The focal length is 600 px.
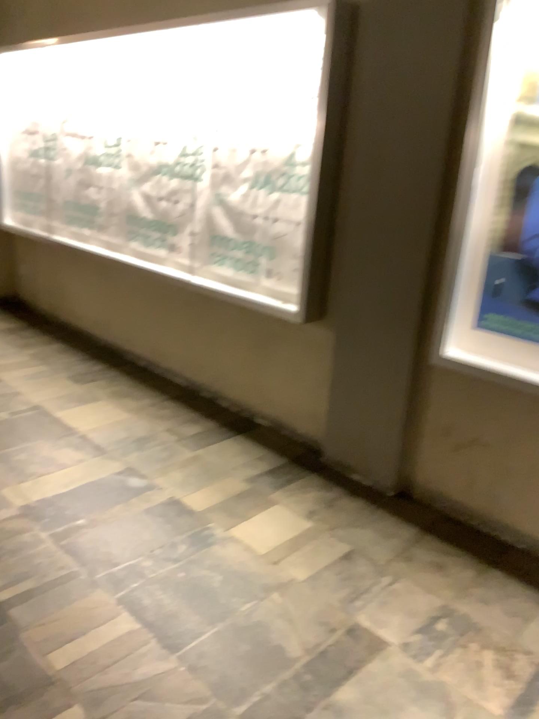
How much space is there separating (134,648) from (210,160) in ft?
8.45

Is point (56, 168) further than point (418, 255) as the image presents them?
Yes

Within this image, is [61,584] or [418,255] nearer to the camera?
[61,584]

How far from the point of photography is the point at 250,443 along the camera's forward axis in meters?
3.43

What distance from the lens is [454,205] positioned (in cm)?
246

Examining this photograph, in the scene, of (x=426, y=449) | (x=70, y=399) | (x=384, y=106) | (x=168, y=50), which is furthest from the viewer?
(x=70, y=399)

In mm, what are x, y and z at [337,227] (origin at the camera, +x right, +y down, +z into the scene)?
(336, -609, 2961)

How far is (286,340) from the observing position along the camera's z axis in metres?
3.35

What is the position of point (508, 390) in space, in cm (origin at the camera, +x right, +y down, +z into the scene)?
(99, 16, 249)

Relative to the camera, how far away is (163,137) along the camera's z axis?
374 cm

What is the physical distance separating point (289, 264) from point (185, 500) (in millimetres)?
1319

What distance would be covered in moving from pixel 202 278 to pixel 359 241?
1213 mm

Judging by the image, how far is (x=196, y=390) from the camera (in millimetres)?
3949

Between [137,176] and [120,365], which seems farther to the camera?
[120,365]

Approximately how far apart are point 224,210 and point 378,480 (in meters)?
1.72

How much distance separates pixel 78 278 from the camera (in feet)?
15.6

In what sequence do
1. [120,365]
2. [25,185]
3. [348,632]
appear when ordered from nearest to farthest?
[348,632] → [120,365] → [25,185]

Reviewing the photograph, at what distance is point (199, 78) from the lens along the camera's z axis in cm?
342

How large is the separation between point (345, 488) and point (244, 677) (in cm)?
129

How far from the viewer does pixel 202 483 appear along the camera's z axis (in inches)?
117

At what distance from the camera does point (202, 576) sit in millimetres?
2299

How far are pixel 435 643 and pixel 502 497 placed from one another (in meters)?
0.79

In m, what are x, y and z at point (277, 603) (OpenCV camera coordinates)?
(0.03, 0.91, 2.18)
